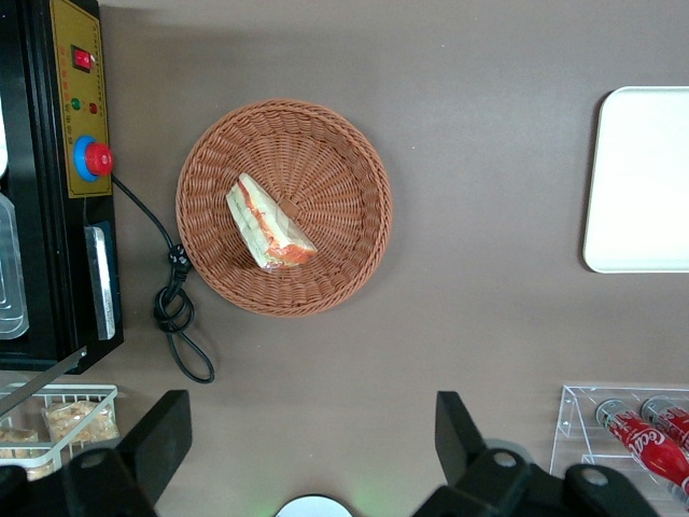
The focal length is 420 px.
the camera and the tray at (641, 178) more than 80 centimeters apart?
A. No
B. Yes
A
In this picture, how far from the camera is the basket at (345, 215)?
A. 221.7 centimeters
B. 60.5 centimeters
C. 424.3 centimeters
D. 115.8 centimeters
B
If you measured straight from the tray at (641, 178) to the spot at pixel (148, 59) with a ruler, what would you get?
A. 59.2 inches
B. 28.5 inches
B
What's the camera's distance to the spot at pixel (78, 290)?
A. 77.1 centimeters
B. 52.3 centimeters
B
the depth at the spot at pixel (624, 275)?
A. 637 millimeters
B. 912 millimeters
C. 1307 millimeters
A
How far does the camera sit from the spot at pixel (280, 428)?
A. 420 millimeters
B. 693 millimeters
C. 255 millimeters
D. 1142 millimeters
B
